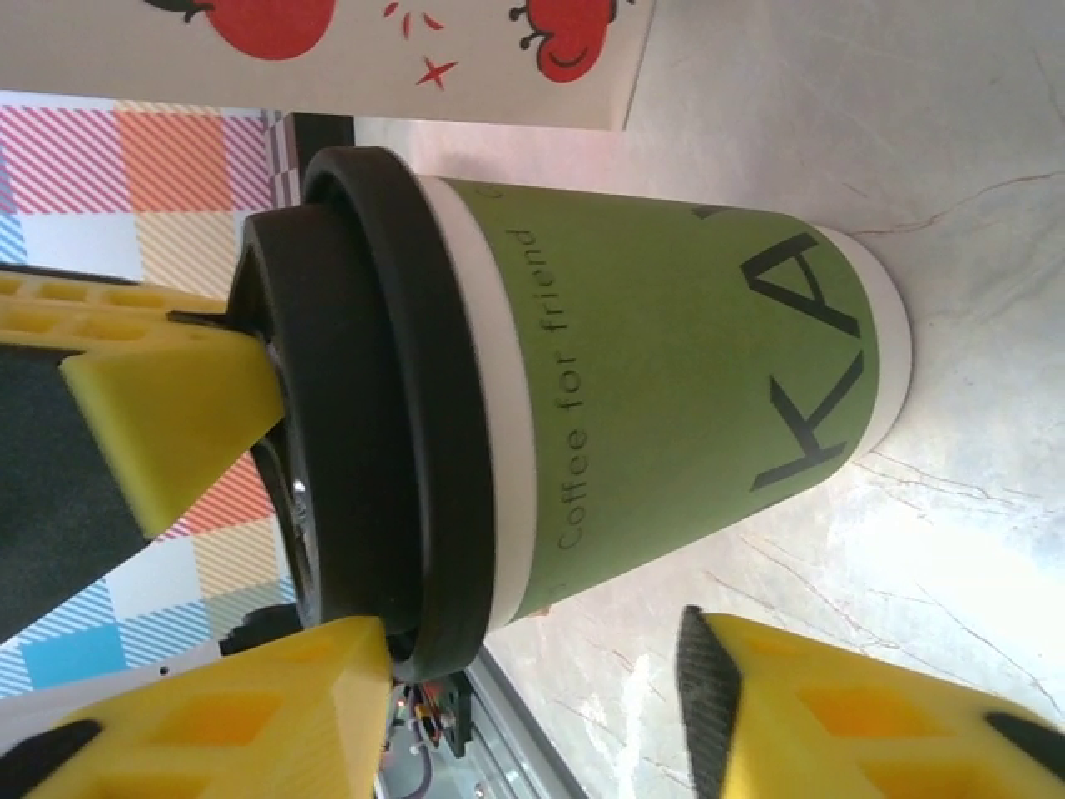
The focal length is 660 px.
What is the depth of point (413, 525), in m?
0.084
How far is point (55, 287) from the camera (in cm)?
12.9
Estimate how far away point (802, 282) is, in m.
0.118
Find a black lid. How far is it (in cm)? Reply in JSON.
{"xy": [375, 466], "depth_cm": 8.1}
